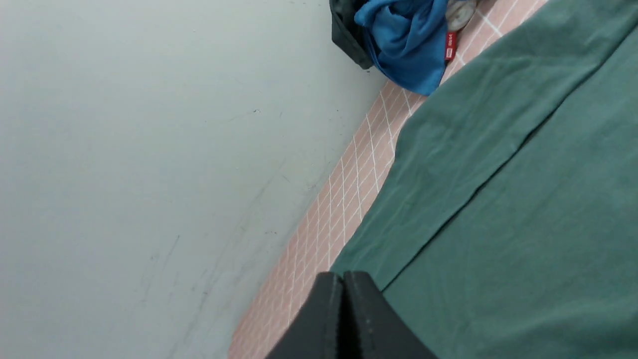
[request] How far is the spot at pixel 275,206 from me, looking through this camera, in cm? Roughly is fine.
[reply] Measured from the camera, the spot at pixel 275,206 is 95 cm away.
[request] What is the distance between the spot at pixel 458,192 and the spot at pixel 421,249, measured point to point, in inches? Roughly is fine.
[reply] The distance from the spot at pixel 458,192 to the spot at pixel 421,249 is 3 in.
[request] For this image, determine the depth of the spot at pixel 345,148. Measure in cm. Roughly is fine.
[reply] The spot at pixel 345,148 is at a depth of 87 cm.
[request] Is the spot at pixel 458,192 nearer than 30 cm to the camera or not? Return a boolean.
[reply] False
